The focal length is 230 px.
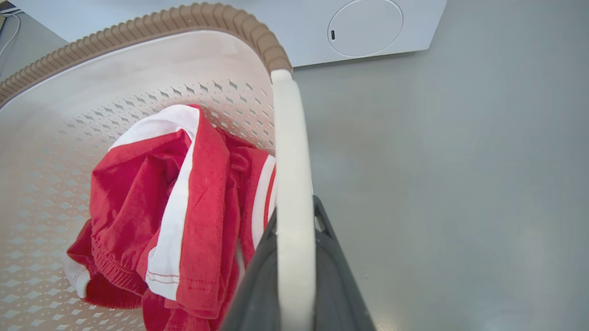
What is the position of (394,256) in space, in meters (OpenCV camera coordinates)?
(0.115, 0.085, 0.255)

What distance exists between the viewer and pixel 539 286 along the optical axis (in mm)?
229

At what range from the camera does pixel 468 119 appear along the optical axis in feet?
0.84

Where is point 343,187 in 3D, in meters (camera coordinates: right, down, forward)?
(0.059, 0.006, 0.265)

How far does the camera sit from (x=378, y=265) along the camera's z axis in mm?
254

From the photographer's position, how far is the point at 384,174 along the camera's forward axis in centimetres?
26.5

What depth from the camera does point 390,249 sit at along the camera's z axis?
0.26m

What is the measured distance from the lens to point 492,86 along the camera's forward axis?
259mm

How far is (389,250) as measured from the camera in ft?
0.84

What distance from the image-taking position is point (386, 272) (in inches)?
10.00

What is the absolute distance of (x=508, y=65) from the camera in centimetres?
26.3
